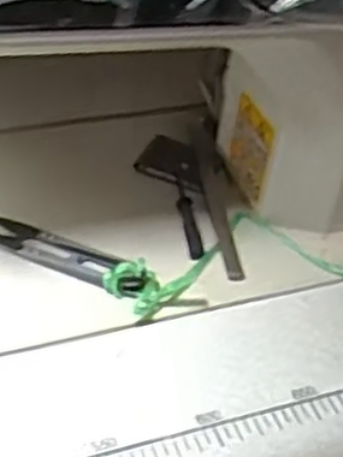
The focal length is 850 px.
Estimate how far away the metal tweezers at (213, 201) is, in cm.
51.1
